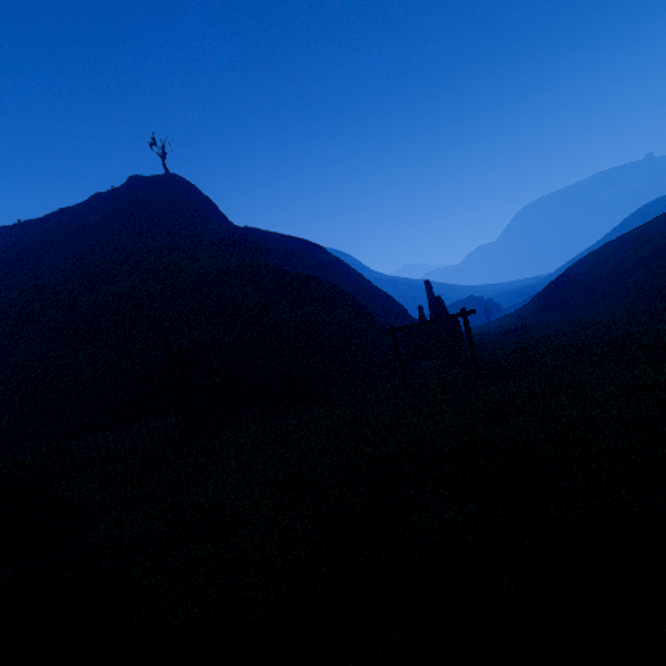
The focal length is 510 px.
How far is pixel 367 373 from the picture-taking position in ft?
70.8

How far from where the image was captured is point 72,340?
74.0 feet

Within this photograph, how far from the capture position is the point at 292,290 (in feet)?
80.8

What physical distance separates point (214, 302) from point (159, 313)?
99.8 inches

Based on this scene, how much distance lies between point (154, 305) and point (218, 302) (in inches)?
115

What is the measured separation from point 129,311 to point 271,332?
25.3ft

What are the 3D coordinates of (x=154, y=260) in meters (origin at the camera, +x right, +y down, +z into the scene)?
(-11.08, -4.48, 30.64)

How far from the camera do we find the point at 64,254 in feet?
124

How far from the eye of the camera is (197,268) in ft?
85.8

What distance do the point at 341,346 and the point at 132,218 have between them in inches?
1150

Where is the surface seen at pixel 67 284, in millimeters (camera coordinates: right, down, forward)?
(-16354, -2999, 29867)

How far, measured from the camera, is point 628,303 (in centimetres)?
3208

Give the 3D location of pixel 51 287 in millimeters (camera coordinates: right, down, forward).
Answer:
(-17213, -2787, 29568)

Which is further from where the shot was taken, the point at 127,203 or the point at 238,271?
the point at 127,203

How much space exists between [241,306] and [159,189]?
27484mm

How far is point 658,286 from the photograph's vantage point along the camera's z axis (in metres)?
29.9

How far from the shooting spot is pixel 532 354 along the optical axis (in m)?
19.6

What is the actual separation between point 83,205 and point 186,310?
104ft

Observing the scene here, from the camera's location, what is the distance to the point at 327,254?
44.8 meters
